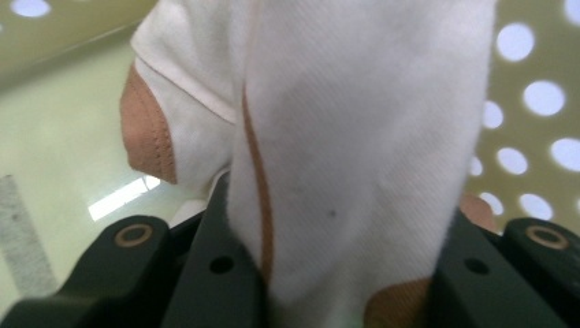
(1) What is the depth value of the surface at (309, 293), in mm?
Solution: 60 mm
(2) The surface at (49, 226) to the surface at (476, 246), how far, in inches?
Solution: 5.1 in
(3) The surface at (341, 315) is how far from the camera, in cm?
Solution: 6.3 cm
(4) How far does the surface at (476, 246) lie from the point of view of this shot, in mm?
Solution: 63 mm
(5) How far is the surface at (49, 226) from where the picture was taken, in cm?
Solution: 10.3 cm
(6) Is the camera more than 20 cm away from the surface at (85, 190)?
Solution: No
